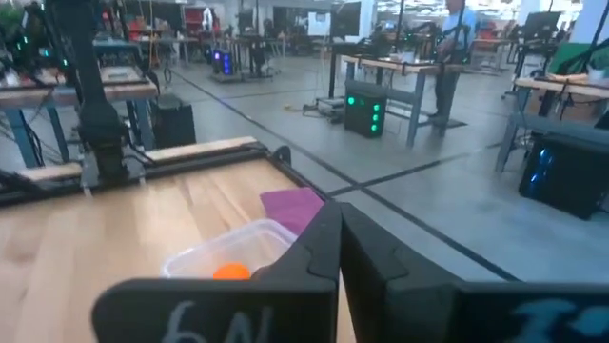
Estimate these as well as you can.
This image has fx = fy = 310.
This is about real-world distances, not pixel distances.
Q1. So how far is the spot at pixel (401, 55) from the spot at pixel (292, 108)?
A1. My estimate is 185.9 cm.

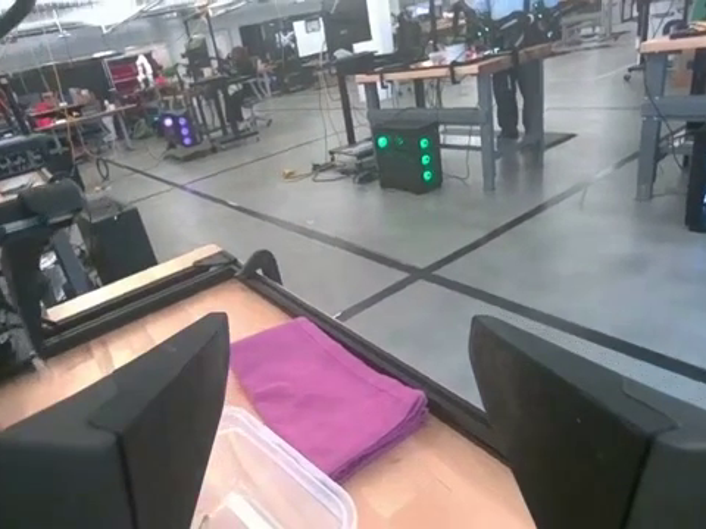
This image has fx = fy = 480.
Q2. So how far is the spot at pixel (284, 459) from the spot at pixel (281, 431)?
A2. My estimate is 10.4 cm.

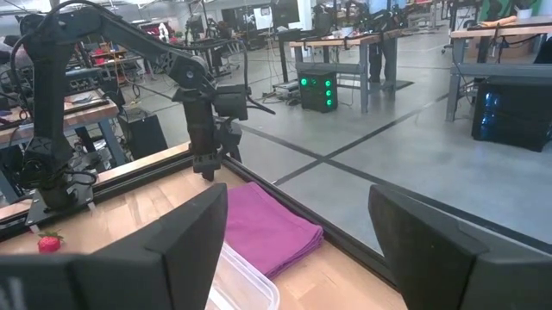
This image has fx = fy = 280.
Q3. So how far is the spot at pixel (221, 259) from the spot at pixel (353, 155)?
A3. My estimate is 223.0 cm.

